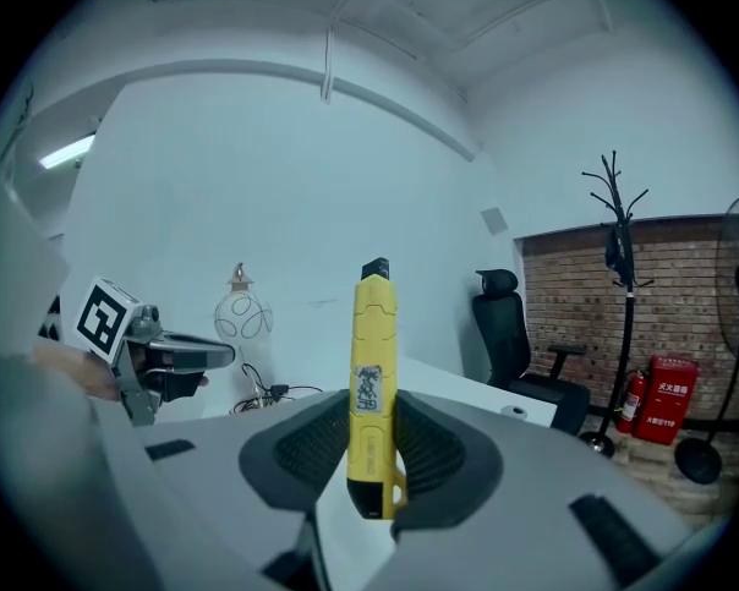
**Let me check the distance from point <422, 233> to point <306, 142>. (in centimeters)**
approximately 69.2 cm

**Let me check the distance from point <327, 207> to point <531, 345>. (in centimeters)**
approximately 190.8 cm

**Let me check the distance from point <516, 181> to point <279, 318>. (in centimeters)**
approximately 191.5 cm

